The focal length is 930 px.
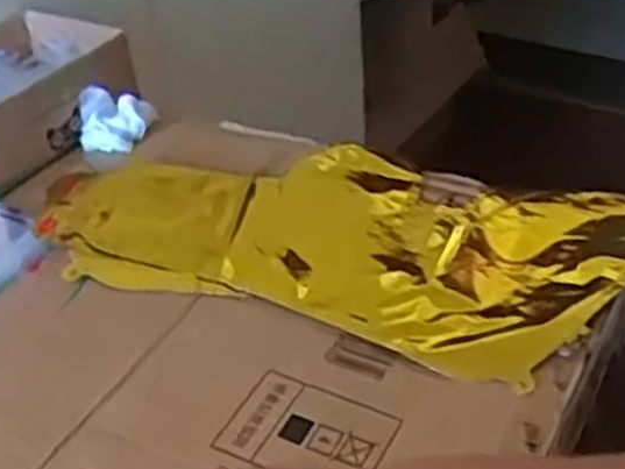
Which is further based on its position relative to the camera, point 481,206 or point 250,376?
point 481,206

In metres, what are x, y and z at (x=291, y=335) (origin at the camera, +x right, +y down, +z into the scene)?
(-0.013, 0.065, 0.597)

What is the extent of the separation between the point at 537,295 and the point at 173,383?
241 mm

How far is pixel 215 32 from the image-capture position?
173.0cm

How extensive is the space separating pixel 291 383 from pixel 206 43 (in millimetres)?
1279

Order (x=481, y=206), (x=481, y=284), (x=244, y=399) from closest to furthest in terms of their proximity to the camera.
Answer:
(x=244, y=399) < (x=481, y=284) < (x=481, y=206)

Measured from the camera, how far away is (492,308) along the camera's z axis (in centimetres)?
60.2

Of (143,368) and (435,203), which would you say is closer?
(143,368)

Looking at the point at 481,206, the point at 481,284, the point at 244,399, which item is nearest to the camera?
the point at 244,399

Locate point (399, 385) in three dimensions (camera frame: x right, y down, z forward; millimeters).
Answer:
(53, 92, 563)

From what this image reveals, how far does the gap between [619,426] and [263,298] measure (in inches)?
18.32

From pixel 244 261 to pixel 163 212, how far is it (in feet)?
0.33

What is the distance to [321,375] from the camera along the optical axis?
1.855ft

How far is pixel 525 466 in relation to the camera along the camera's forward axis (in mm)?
296

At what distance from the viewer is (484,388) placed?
1.815 ft

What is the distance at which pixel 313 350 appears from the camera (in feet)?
1.91

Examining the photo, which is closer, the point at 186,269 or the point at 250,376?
the point at 250,376

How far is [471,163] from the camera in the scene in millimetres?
2795

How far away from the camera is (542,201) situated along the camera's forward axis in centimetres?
67.8

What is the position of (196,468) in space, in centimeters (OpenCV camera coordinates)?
(-6.5, 13.0, 52.2)

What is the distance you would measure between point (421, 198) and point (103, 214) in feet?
0.80

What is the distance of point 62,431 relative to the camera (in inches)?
21.53

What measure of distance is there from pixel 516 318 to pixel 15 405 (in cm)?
31.5
